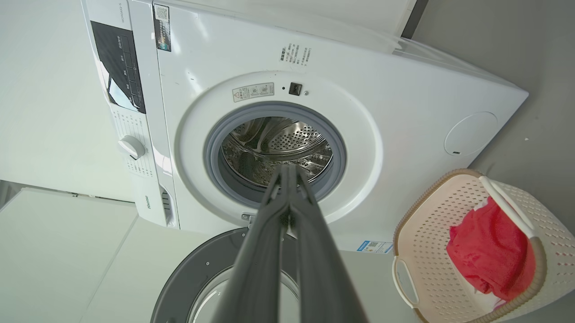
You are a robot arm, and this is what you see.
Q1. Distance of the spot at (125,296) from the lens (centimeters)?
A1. 98.5 cm.

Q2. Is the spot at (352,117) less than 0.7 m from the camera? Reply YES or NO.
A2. YES.

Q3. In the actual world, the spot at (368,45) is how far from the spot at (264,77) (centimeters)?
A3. 19.1 cm.

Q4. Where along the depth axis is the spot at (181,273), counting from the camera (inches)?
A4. 22.0 in.

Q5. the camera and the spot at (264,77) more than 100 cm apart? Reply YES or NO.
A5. NO.

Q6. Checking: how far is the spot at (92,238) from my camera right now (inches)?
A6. 46.1 in.

